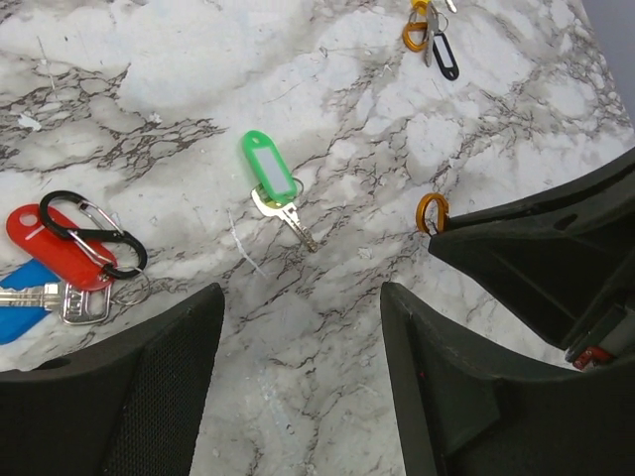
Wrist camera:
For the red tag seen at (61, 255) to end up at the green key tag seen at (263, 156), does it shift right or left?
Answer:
right
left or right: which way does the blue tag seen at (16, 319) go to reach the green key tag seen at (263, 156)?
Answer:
right
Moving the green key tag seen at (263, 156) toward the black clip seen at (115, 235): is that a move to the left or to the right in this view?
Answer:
left
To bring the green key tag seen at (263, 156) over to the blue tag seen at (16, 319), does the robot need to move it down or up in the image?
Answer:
down
